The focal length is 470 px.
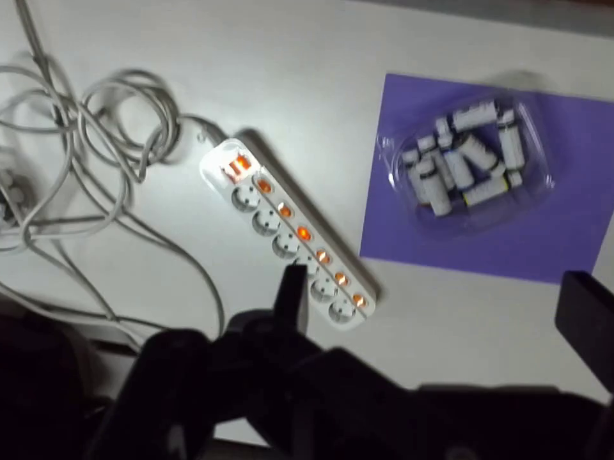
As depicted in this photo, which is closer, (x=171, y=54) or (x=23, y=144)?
(x=171, y=54)

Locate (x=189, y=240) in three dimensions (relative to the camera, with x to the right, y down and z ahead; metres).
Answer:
(-0.171, 0.016, 0.708)

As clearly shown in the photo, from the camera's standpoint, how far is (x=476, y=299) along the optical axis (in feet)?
2.221

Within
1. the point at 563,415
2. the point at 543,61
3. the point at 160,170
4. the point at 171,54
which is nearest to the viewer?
the point at 563,415

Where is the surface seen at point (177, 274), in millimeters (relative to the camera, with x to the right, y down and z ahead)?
(-195, 67, 731)

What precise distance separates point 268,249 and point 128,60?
307 mm

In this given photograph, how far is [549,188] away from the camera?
0.599 metres

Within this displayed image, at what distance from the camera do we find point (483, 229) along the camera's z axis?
2.081 ft

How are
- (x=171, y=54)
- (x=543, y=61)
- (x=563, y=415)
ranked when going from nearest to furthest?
(x=563, y=415)
(x=543, y=61)
(x=171, y=54)

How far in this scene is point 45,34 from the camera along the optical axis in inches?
24.64

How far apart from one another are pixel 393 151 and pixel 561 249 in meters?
0.274

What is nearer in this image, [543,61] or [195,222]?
[543,61]

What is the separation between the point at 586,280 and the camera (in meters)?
0.141

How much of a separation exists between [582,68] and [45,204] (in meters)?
0.749

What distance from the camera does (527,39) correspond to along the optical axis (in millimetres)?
544

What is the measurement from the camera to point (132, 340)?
783mm

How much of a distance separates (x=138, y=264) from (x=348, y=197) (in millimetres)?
336

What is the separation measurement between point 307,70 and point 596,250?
0.464 metres

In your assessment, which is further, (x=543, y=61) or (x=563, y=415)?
(x=543, y=61)

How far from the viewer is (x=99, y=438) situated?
0.274 feet

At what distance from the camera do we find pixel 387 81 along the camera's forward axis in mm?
584

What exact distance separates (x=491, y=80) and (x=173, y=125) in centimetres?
41.3

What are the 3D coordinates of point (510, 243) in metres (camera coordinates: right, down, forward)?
(0.285, 0.018, 0.637)
